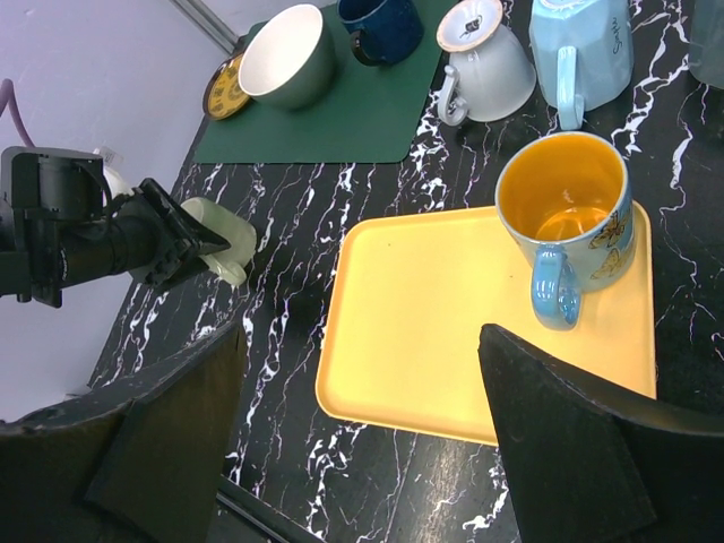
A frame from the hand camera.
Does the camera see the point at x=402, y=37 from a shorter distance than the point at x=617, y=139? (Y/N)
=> N
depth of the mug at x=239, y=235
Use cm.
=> The mug at x=239, y=235 has a depth from the camera of 58.0 centimetres.
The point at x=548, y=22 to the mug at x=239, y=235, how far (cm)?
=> A string stretched from the point at x=548, y=22 to the mug at x=239, y=235 would measure 41.5 centimetres.
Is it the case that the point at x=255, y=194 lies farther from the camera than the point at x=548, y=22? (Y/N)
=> Y
